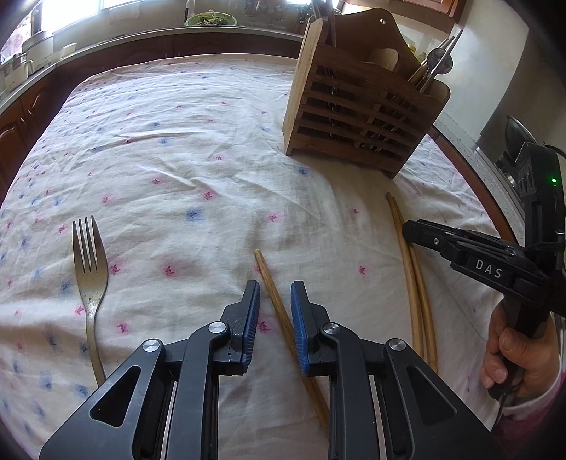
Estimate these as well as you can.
closer to camera (the spot at (270,370) vs the spot at (275,288)) ... spot at (270,370)
depth diff the spot at (270,92) - the spot at (208,271) (inches) ... 7
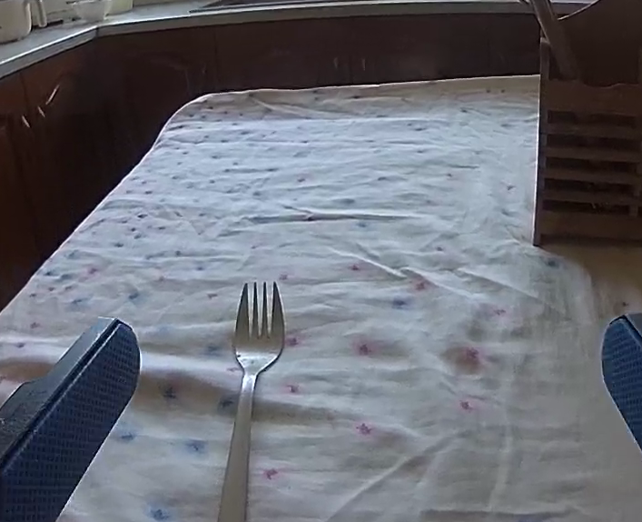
closer to camera (the spot at (55,136) vs the spot at (353,227)) ... spot at (353,227)
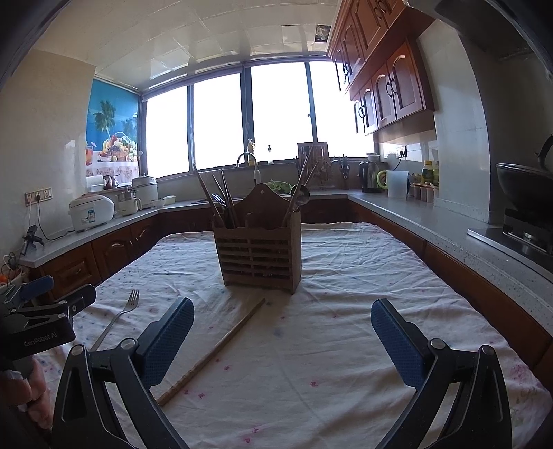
closer to camera (the spot at (260,65) vs the spot at (310,285)) ... spot at (310,285)
